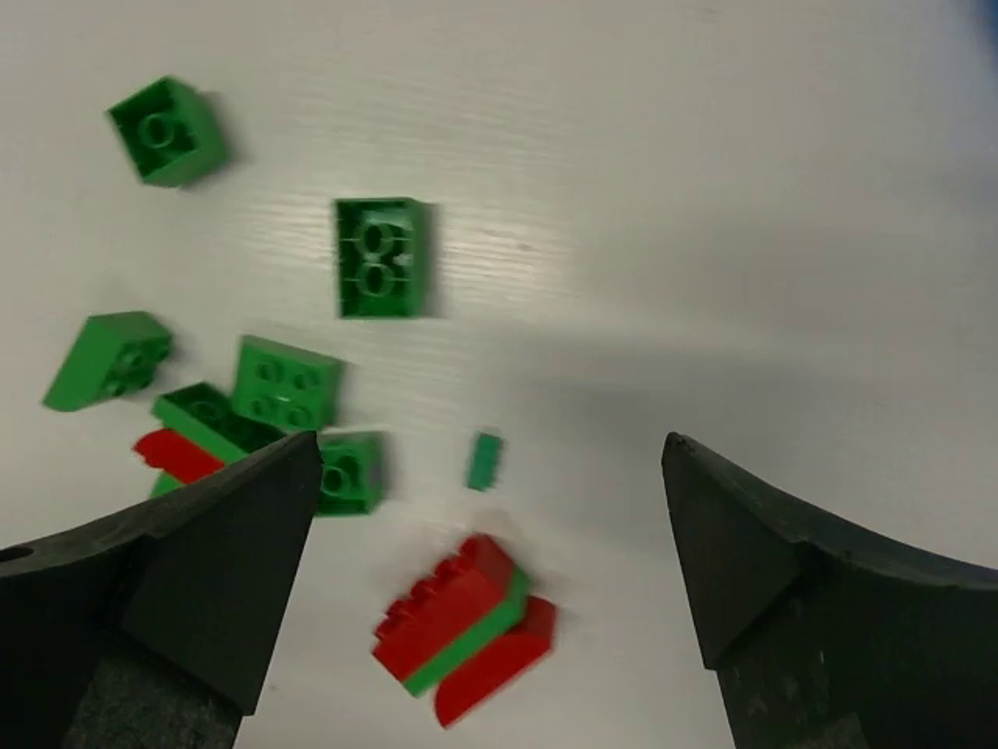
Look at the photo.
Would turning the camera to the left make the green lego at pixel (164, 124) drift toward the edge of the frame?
no

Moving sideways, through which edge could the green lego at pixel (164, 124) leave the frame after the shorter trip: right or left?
left

